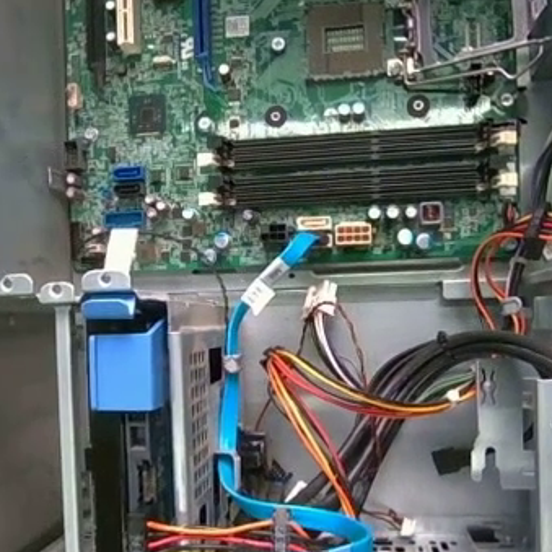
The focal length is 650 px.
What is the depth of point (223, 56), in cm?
35.2
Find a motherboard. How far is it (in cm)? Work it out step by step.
Location: (274, 85)
Opposite edges: (69, 100), (516, 100)
Size in pixels = 516 − 69 = 447 px
True size ≈ 24.1 cm
Depth = focal length × true size ÷ size in pixels = 650 × 24.1 ÷ 447 = 35.0 cm
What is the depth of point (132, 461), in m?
0.223
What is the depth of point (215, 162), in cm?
33.8
